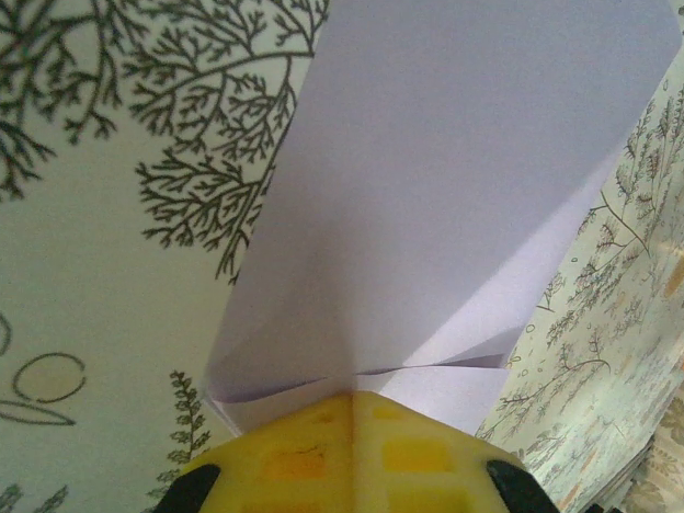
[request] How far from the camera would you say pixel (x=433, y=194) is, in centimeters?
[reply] 8.3 centimeters.
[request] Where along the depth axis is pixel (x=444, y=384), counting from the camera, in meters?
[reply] 0.117 meters.
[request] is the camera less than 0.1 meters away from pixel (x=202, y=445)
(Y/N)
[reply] Y.
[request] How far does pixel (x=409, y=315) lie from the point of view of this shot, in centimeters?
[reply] 9.4 centimeters.
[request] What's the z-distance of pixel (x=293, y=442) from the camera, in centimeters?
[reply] 7.1 centimeters.
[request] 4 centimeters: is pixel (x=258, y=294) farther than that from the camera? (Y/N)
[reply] Y.
